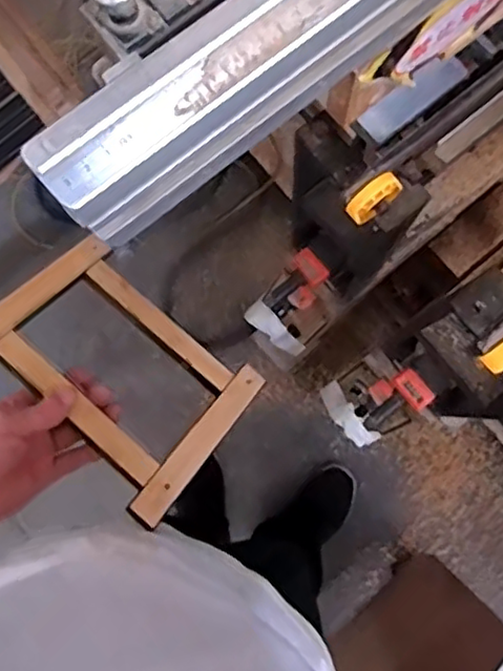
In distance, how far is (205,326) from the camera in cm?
155.0

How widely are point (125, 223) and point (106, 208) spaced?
32 mm

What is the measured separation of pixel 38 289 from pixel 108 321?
947 millimetres

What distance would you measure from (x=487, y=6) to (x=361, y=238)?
43.8cm

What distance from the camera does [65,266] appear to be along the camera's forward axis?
2.125ft

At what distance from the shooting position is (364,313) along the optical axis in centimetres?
149.8

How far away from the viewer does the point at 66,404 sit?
579 mm

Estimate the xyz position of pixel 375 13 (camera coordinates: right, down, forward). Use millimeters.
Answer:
(60, -156, 292)

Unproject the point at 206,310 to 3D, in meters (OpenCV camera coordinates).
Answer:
(-0.107, -0.065, 1.554)

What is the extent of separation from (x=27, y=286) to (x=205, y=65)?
423 millimetres

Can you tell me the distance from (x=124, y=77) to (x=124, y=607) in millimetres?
299

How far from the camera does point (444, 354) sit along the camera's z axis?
0.770 m

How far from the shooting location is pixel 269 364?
5.118 ft

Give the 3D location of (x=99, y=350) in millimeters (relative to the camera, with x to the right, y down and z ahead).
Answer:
(-359, 28, 1564)

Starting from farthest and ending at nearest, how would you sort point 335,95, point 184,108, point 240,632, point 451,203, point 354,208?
point 451,203
point 354,208
point 240,632
point 335,95
point 184,108

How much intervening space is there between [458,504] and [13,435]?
3.984 feet

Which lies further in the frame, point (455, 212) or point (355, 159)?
point (455, 212)

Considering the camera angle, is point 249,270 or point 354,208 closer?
point 354,208

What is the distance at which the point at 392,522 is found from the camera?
149.0cm

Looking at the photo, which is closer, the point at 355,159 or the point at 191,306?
the point at 355,159

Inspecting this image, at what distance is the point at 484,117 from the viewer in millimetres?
654

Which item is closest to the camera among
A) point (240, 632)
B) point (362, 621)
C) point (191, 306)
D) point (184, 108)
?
point (184, 108)

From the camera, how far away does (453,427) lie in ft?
5.013
